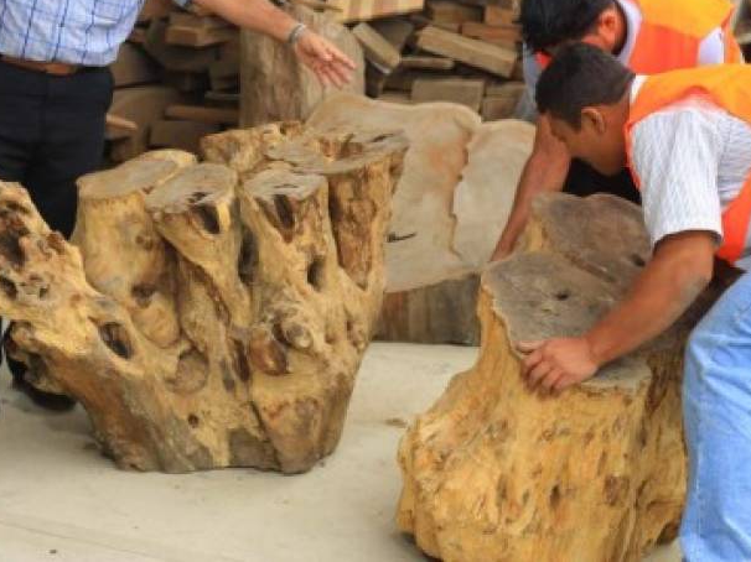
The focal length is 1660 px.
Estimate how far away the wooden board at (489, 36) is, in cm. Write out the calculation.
Edges: (458, 31), (520, 38)
Real span ≈ 28.8 cm
Span in the image = √((520 - 458)² + (38 - 31)²) = 62 px
Depth = focal length × real span / span in the image = 1660 × 28.8 / 62 = 771.1 cm
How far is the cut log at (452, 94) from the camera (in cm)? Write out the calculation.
Edges: (411, 85), (484, 95)
Real span ≈ 33.7 cm
Span in the image = √((484 - 411)² + (95 - 85)²) = 74 px
Depth = focal length × real span / span in the image = 1660 × 33.7 / 74 = 756.0 cm
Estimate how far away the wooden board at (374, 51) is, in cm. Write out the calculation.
Edges: (354, 26), (397, 68)
Real span ≈ 27.5 cm
Span in the image = √((397 - 354)² + (68 - 26)²) = 60 px
Depth = focal length × real span / span in the image = 1660 × 27.5 / 60 = 760.8 cm
